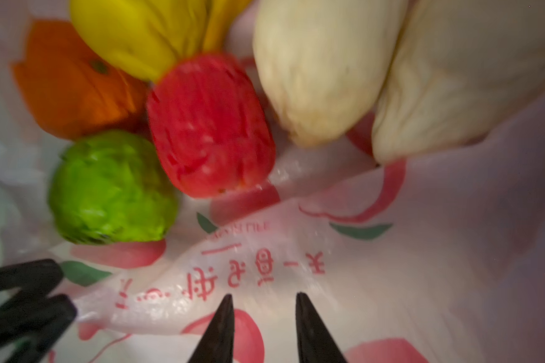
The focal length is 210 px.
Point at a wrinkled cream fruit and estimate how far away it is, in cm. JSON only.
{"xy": [325, 35], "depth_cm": 8.0}
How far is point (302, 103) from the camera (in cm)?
9.6
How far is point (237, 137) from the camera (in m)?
0.099
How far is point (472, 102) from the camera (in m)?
0.085
